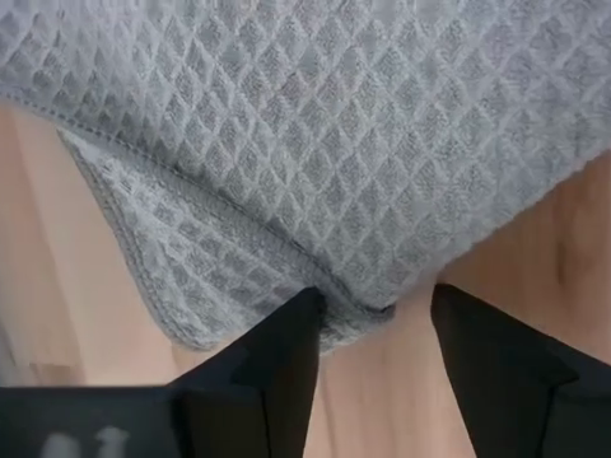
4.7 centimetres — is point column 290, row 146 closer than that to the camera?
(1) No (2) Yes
1
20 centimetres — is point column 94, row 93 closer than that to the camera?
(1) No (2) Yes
2
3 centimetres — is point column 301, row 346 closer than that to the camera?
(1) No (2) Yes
1
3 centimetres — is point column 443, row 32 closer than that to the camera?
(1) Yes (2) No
2
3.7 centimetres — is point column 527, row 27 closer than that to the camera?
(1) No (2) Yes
1
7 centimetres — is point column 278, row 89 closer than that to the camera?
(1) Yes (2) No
2
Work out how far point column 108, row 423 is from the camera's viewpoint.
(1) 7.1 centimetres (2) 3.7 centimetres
2
